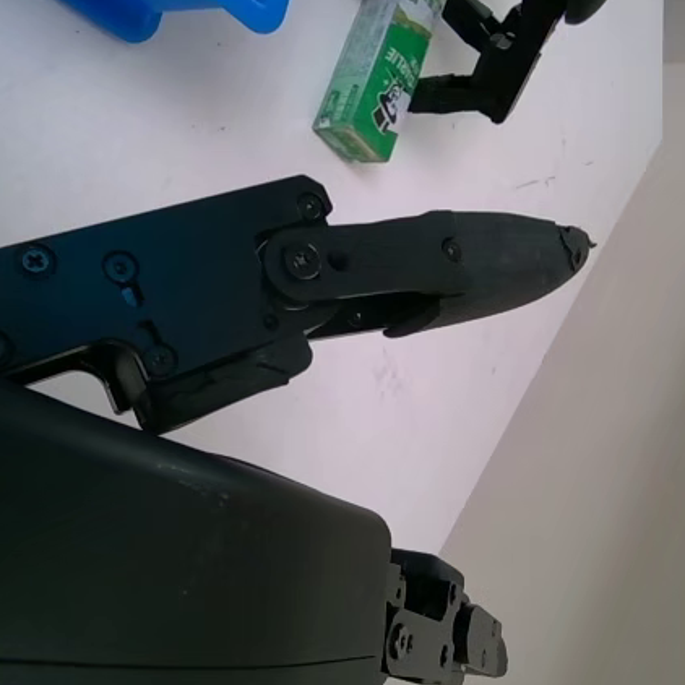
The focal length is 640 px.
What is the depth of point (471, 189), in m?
0.443
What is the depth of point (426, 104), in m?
0.351
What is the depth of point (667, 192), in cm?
74.1
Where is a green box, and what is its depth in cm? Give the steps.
Position in the image: (375, 77)
Opposite edges: (346, 40), (420, 68)
Size in the image = √((420 - 346)² + (68 - 40)²) = 79 px
Actual size ≈ 3.9 cm
Distance from the camera = focal length × actual size / size in the image = 640 × 3.9 / 79 = 31.6 cm
